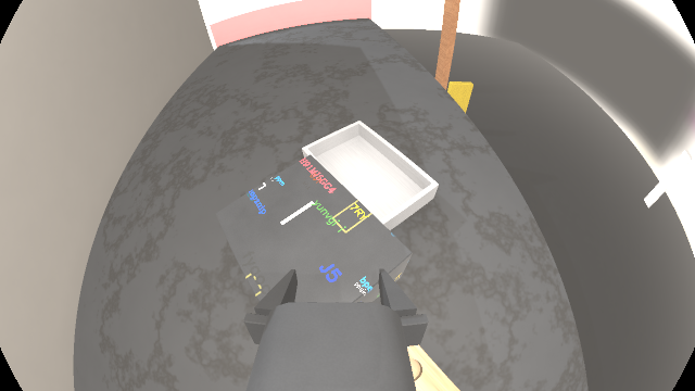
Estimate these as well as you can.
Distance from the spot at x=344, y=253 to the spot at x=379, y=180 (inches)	5
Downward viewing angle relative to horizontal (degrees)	54
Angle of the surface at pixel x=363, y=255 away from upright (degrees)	90
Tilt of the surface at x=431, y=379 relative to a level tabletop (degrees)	0
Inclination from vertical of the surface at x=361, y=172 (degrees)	90
